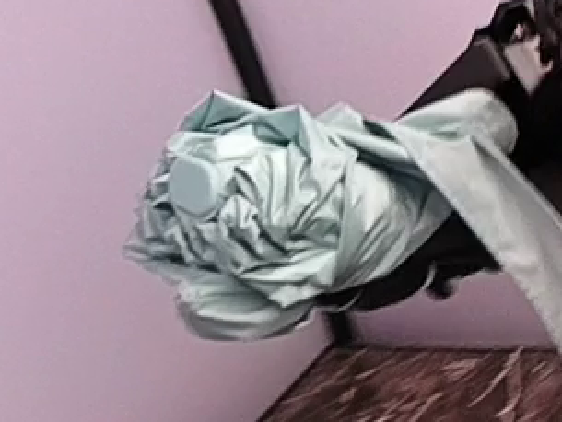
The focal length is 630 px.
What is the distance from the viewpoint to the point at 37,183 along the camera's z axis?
0.647 meters

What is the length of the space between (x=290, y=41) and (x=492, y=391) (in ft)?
1.776

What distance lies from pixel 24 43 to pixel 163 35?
21.4 centimetres

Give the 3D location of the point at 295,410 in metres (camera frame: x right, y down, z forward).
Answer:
(0.022, 0.263, 0.812)

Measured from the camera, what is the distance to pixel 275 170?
15.9 cm

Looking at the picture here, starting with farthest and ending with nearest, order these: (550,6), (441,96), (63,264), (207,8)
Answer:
(207,8) → (63,264) → (441,96) → (550,6)

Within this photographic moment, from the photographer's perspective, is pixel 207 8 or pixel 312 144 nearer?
pixel 312 144

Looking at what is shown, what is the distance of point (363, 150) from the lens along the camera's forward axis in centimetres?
19.2

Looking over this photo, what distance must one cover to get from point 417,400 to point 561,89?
1.972 feet

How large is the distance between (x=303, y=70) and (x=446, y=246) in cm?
71.0

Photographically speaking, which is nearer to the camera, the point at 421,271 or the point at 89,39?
the point at 421,271

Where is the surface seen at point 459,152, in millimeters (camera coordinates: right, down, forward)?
(54, -18, 187)

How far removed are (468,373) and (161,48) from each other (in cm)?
57.5

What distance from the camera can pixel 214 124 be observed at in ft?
0.577

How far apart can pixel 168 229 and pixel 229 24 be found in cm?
77.4

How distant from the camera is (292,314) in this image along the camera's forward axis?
180 millimetres

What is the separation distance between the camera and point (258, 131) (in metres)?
0.173

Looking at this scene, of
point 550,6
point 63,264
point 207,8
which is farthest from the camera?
point 207,8

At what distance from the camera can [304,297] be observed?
173mm

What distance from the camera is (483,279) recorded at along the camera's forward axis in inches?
33.45

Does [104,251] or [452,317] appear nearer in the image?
[104,251]

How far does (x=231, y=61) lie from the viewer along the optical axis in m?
0.912

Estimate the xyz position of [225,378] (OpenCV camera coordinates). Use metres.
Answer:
(-0.073, 0.224, 0.825)
